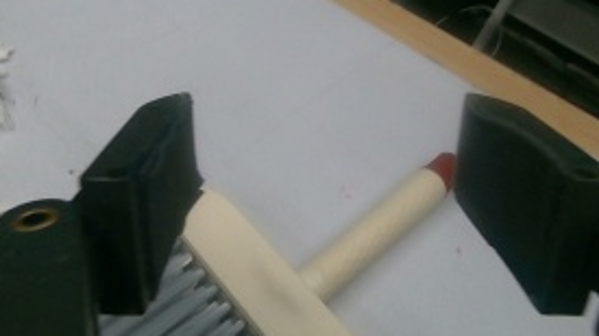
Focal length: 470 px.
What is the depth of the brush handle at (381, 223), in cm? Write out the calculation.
Actual span ≈ 2.1 cm
Edge pixels: (370, 210), (395, 240)
Span in the image = √((395 − 370)² + (240 − 210)²) = 39 px
Distance from the camera = focal length × actual span / span in the image = 470 × 2.1 / 39 = 25.3 cm
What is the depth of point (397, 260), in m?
0.261
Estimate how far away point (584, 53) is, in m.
1.461
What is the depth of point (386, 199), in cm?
28.3
